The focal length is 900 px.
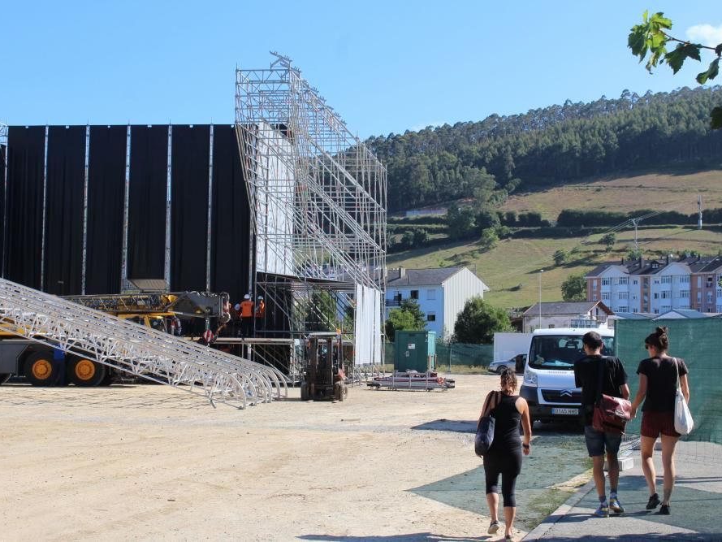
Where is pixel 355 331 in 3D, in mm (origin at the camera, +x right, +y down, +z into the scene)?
(-214, 2303, 33852)

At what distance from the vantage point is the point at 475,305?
7485cm

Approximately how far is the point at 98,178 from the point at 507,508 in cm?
3358

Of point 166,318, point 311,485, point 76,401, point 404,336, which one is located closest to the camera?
point 311,485

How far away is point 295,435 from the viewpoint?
1657 cm

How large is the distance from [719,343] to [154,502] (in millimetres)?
7451

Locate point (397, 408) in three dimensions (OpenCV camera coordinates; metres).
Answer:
(0.97, 3.63, 23.64)

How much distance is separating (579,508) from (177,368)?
656 inches

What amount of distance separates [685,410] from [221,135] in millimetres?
30731

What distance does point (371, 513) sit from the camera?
9101 millimetres

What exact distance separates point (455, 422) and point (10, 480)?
1039 centimetres

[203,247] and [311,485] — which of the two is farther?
[203,247]

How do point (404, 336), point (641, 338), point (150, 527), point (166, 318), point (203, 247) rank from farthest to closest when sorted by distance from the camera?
point (404, 336)
point (203, 247)
point (166, 318)
point (641, 338)
point (150, 527)

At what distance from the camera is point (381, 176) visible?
39.3 m

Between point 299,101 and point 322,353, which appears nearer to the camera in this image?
point 322,353

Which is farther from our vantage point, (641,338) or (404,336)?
(404,336)

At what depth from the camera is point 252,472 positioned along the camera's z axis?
11.9 metres

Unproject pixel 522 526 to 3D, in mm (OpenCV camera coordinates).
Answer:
(1516, 2392, 8374)

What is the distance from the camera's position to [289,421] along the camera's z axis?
19.4m

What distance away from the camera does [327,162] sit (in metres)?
38.1

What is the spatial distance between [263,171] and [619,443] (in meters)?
28.3

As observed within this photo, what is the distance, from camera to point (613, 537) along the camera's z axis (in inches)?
298

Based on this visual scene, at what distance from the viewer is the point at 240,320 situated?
114 ft
